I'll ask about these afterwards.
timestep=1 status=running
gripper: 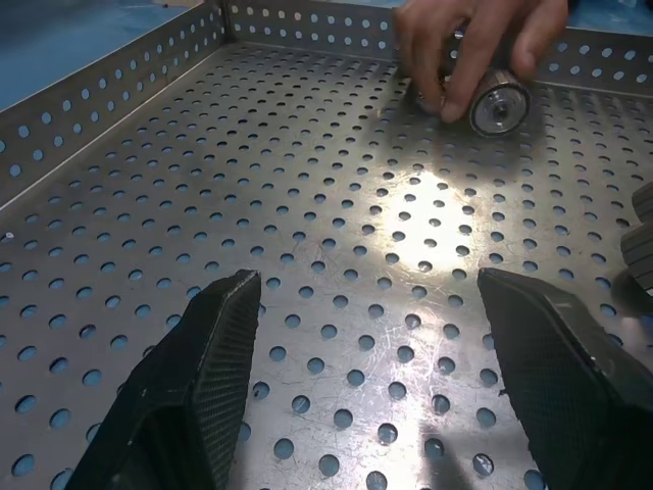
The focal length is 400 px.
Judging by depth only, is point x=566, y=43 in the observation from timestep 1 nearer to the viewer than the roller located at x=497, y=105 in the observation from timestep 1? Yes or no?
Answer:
no
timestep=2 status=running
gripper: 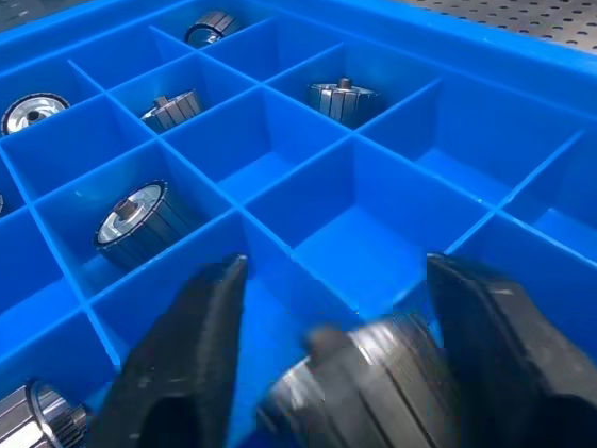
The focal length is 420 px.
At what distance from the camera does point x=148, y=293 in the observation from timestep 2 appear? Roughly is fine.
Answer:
Along the camera's viewing axis, point x=148, y=293 in the observation from timestep 2 is 132 mm out.
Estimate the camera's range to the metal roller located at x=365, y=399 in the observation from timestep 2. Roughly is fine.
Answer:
The z-distance from the camera to the metal roller located at x=365, y=399 in the observation from timestep 2 is 74 mm.
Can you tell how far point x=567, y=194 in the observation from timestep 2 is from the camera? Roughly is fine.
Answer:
The camera sees point x=567, y=194 in the observation from timestep 2 at a depth of 158 mm.
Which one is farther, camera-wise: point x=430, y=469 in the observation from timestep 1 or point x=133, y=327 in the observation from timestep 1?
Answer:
Of the two, point x=430, y=469 in the observation from timestep 1 and point x=133, y=327 in the observation from timestep 1, the farther is point x=133, y=327 in the observation from timestep 1.
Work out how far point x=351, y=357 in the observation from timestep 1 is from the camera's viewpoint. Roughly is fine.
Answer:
The estimated depth of point x=351, y=357 in the observation from timestep 1 from the camera is 156 mm.
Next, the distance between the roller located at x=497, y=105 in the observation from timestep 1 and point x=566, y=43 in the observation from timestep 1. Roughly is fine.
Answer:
The 3D distance between the roller located at x=497, y=105 in the observation from timestep 1 and point x=566, y=43 in the observation from timestep 1 comes to 110 mm.
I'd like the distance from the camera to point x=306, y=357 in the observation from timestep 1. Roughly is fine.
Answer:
The image puts point x=306, y=357 in the observation from timestep 1 at a depth of 156 mm.
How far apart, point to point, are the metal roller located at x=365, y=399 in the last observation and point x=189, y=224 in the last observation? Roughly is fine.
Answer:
The estimated distance from point x=189, y=224 in the last observation to the metal roller located at x=365, y=399 in the last observation is 117 mm.
